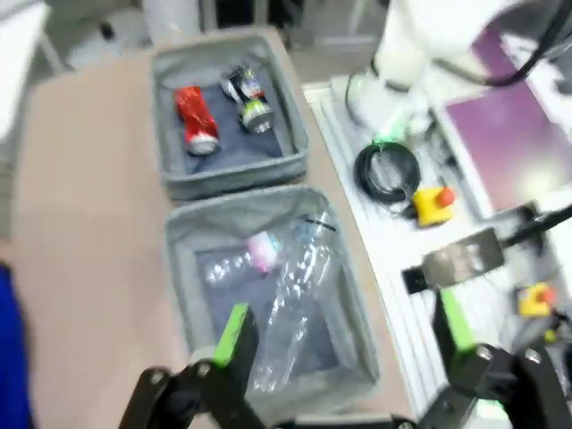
Would you say the red can is wider than 1 inch? Write 1 for yes and 0 for no.
1
the depth at the red can?
19.3 inches
